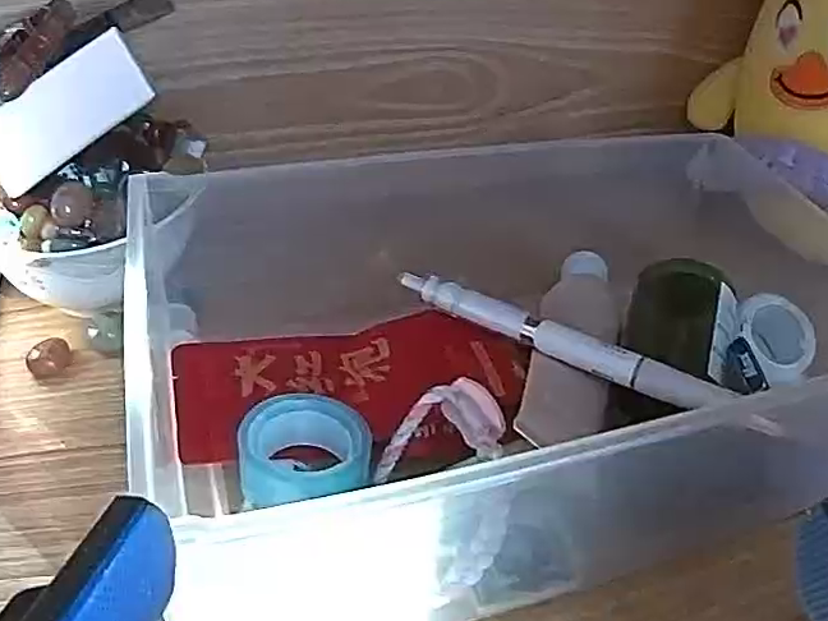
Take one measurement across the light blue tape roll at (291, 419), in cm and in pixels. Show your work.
True span ≈ 3.9 cm
Edges: (238, 457), (370, 431)
Span in pixels = √((370 − 238)² + (457 − 431)²) = 135 px
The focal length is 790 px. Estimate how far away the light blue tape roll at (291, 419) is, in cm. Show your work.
Depth = focal length × true span / span in pixels = 790 × 3.9 / 135 = 22.8 cm
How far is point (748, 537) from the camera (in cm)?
25.3
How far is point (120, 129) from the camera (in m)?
0.307
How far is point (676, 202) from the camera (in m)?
0.358
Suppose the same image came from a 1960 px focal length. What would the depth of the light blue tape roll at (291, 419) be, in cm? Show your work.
Depth = focal length × true span / span in pixels = 1960 × 3.9 / 135 = 56.6 cm
